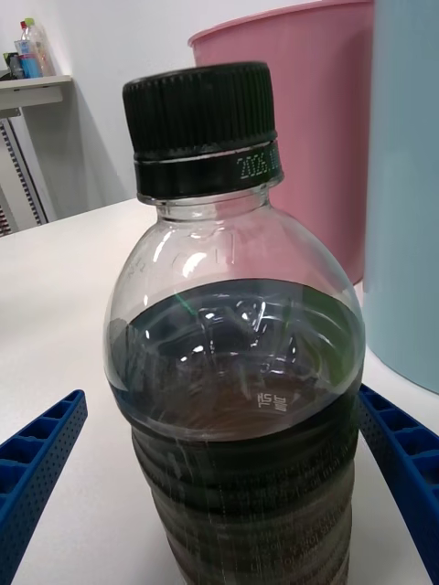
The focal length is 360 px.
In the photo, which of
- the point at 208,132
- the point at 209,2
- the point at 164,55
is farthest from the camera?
the point at 164,55

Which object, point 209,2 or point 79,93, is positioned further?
point 79,93

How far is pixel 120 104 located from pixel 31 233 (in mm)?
533

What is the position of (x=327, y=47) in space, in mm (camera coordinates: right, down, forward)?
(75, -167, 238)

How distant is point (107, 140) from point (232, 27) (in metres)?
1.063

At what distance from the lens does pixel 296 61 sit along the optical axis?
241 millimetres

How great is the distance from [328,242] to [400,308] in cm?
10.8

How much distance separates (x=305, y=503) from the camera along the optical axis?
0.284ft

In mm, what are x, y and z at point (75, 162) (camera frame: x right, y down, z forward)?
(-637, -604, 1619)

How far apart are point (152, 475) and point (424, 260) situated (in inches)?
6.88

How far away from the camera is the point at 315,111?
0.257 m

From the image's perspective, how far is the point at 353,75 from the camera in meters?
0.252

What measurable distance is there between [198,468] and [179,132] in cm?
7.1

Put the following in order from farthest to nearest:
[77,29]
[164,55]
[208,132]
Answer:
[77,29]
[164,55]
[208,132]

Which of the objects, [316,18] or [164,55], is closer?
[316,18]

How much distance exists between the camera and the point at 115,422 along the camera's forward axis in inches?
9.29

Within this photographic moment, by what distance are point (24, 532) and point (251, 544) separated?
0.058m

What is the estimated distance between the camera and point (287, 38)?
23.4 cm

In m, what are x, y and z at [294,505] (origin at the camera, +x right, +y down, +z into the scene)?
(0.019, 0.050, 0.085)

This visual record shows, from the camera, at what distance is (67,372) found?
29.0cm

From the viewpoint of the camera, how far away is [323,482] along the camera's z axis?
87 mm

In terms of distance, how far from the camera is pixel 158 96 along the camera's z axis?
7.0 centimetres

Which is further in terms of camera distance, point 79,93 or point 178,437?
point 79,93
